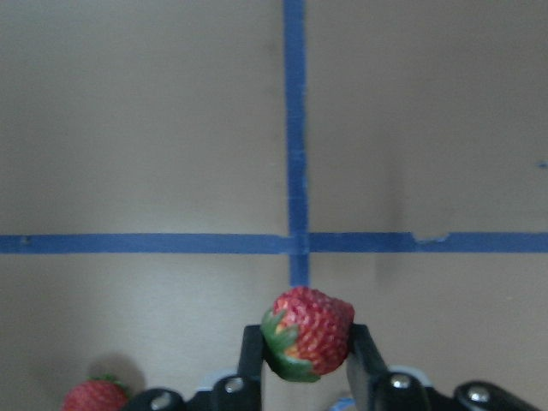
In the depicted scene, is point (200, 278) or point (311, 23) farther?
point (200, 278)

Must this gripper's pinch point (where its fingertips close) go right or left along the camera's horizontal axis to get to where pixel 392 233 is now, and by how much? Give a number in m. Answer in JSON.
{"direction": "right", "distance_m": 0.043}

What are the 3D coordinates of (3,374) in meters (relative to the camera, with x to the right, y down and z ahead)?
(-0.146, 0.090, 0.212)

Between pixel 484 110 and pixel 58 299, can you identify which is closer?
pixel 484 110

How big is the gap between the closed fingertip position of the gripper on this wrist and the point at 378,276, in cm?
5.4

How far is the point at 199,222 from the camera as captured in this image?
19.3 centimetres

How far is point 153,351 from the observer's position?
0.20 m

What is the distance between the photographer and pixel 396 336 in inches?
7.66

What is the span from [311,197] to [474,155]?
76 millimetres

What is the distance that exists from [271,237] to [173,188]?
5.3 centimetres

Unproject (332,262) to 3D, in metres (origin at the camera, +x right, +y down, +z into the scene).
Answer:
(0.028, 0.027, 0.192)

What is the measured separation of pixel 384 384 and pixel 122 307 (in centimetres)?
14.1

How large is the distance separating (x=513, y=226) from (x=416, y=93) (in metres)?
0.08

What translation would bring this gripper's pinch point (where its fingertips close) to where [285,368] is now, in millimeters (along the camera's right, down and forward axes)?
(-9, -4, -28)

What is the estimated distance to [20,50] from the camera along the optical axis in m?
0.19

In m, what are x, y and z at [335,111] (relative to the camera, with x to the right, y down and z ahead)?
(0.027, -0.043, 0.182)

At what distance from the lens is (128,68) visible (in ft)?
0.61

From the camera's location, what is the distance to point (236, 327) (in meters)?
0.20

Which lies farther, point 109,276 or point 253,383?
point 109,276

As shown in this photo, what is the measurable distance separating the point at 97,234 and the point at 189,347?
0.07 metres

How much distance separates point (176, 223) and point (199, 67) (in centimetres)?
7.4

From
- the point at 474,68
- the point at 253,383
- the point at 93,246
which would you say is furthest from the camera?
the point at 93,246

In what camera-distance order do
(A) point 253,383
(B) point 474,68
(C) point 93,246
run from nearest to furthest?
(A) point 253,383 → (B) point 474,68 → (C) point 93,246

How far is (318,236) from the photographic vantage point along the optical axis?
19.0 centimetres

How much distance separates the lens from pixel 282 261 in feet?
0.63

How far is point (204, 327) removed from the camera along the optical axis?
0.20 meters

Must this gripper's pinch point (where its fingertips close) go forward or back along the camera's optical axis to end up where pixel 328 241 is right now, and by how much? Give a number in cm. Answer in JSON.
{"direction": "forward", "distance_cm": 3.0}
